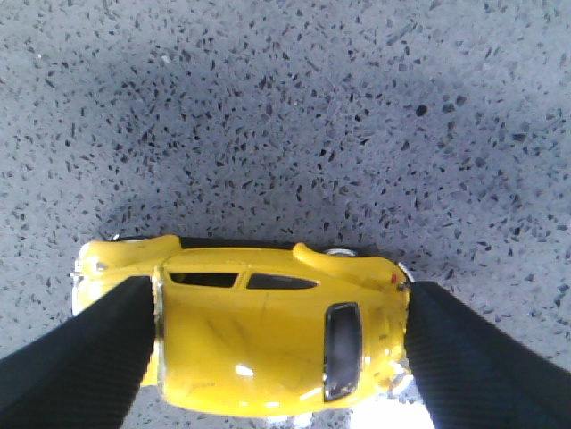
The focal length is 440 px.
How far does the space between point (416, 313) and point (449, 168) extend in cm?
5.0

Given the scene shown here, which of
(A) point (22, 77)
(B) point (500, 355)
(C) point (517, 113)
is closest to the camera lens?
(B) point (500, 355)

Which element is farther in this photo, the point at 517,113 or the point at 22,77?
the point at 22,77

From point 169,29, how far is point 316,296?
97mm

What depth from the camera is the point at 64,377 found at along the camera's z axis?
71mm

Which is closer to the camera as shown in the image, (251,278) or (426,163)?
(251,278)

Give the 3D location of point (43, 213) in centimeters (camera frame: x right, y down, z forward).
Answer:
(-8.5, 0.3, 15.8)

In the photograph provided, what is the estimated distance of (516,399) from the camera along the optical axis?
2.72 inches

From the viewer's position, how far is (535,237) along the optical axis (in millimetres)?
135

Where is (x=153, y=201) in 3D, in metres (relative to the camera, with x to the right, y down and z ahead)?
(-0.044, -0.001, 0.152)

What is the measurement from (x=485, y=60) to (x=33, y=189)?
156 mm

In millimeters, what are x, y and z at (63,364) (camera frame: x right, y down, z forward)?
(-36, 26, 73)

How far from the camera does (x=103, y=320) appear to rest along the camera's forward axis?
8.8cm

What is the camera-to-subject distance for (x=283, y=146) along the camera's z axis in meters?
0.14

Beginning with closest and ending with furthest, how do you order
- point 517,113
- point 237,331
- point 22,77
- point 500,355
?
point 500,355
point 237,331
point 517,113
point 22,77

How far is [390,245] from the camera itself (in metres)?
0.14

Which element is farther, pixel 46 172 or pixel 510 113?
pixel 46 172

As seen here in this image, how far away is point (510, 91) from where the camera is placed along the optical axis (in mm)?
131

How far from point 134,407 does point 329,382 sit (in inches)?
3.65

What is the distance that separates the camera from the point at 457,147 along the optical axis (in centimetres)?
13.5

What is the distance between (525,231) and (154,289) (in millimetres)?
110

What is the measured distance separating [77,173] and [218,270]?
7.2cm

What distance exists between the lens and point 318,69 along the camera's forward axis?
0.14 m
